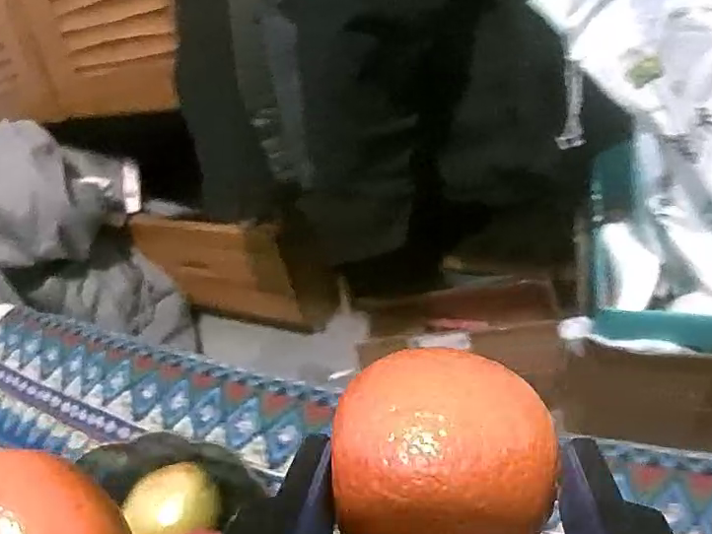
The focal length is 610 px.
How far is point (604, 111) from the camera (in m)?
0.614
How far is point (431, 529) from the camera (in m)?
0.094
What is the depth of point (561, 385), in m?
0.784
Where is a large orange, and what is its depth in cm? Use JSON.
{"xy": [442, 439], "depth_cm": 9.7}
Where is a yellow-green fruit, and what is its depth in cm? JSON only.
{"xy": [174, 501], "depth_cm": 33.4}
